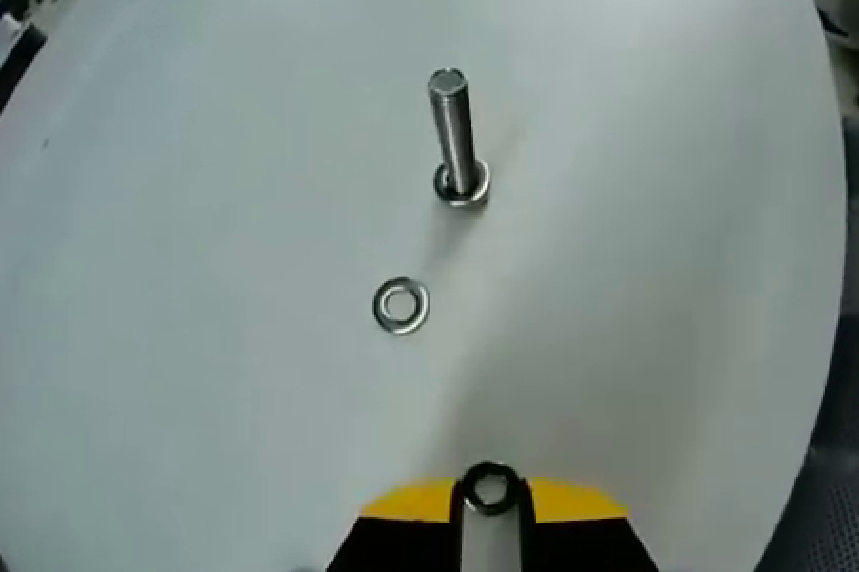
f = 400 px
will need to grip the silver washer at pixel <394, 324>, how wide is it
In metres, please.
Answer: 0.020
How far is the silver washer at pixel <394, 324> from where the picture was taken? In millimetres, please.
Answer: 136
